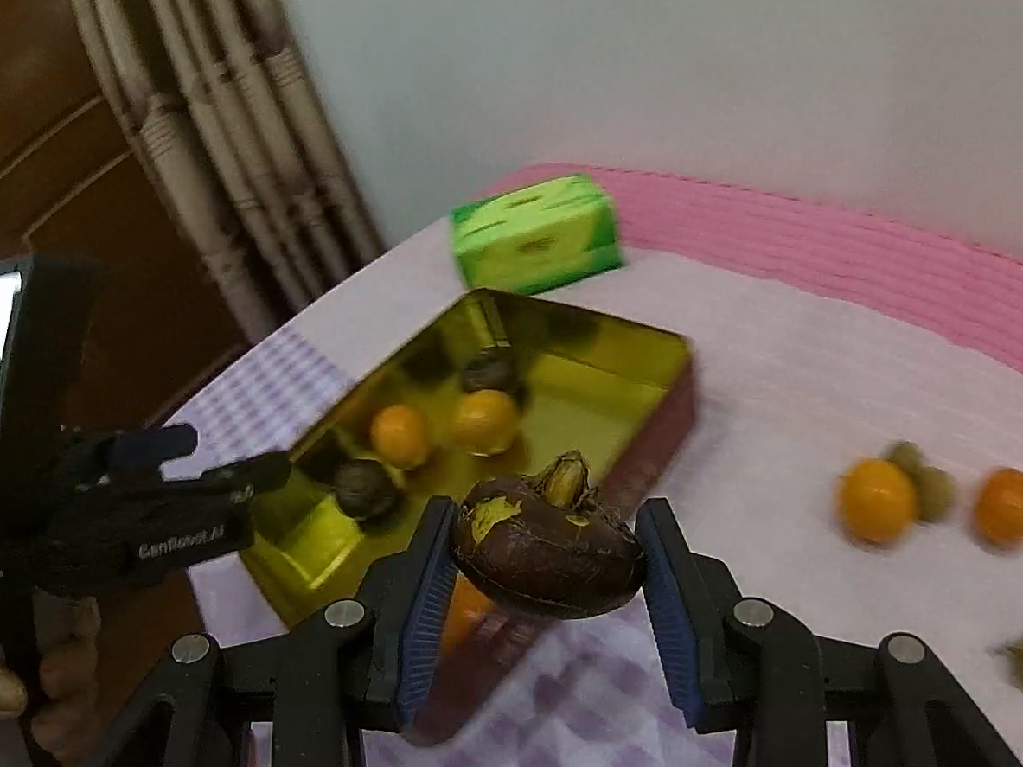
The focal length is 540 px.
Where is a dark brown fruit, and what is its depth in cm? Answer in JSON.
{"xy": [551, 552], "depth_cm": 9.8}
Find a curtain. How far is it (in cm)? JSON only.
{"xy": [204, 74], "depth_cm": 84.5}
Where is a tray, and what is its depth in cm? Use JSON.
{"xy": [595, 384], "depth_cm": 33.1}
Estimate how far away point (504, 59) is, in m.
0.611
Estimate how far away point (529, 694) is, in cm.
20.0
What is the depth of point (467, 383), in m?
0.338
